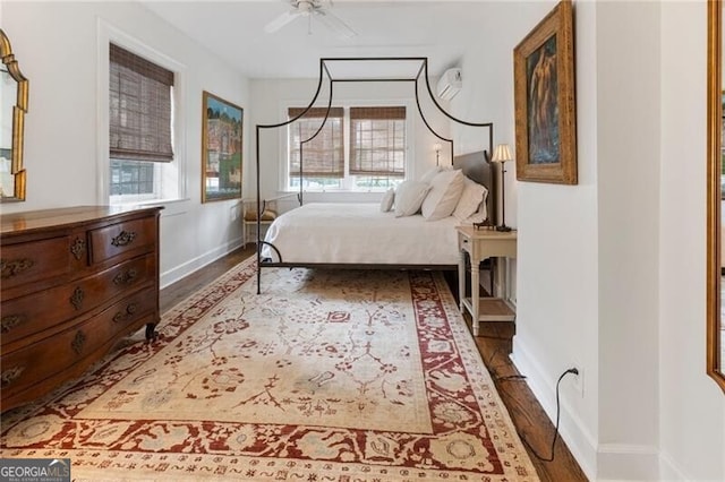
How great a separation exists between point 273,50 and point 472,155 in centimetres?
277

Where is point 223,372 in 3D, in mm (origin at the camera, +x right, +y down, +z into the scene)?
(-768, 730, 2439)

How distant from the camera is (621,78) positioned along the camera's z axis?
150 centimetres

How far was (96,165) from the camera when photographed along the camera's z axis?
3.37 metres

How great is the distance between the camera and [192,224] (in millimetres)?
5105

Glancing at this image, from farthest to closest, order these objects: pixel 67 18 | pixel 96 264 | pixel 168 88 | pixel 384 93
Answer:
pixel 384 93
pixel 168 88
pixel 67 18
pixel 96 264

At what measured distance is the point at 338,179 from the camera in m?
7.27

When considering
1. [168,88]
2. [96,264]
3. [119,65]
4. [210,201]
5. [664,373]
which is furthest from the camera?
[210,201]

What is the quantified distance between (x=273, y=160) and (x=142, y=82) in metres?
3.19

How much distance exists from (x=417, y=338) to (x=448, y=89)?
157 inches

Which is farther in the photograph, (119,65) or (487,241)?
(119,65)

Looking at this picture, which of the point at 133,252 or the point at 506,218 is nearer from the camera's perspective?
the point at 133,252

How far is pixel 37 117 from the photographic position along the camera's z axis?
2.75 m

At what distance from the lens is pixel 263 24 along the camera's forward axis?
444 cm

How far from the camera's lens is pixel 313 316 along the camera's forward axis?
3453mm

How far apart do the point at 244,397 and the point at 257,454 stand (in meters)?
0.49

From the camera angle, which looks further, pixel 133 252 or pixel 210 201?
pixel 210 201

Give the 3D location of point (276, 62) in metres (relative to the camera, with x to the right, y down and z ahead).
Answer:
(-1.16, -2.42, 5.98)

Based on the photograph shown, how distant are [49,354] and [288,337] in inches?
53.8

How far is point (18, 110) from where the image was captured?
2.55m

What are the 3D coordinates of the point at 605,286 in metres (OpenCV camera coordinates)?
(0.84, 0.16, 1.53)

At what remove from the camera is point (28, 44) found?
105 inches

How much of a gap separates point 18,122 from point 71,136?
0.54 metres
